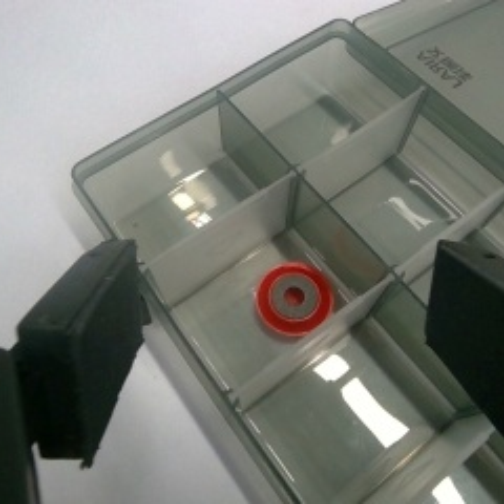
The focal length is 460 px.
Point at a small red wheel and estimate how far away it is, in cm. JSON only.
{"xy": [295, 292], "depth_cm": 17.9}
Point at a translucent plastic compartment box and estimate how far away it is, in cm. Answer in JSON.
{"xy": [448, 120], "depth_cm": 17.3}
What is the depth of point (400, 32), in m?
0.237
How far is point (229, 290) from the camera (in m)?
0.182
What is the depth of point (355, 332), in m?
0.172
